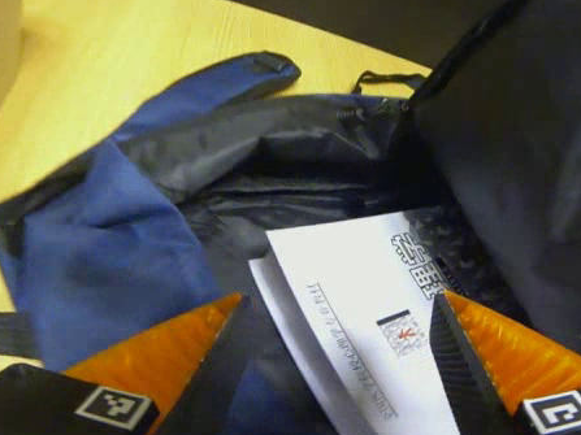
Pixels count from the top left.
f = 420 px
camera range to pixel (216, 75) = 309 mm
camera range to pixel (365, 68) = 440 mm
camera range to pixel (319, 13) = 411 mm
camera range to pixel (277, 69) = 335 mm
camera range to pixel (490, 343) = 105 mm
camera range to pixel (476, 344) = 105 mm
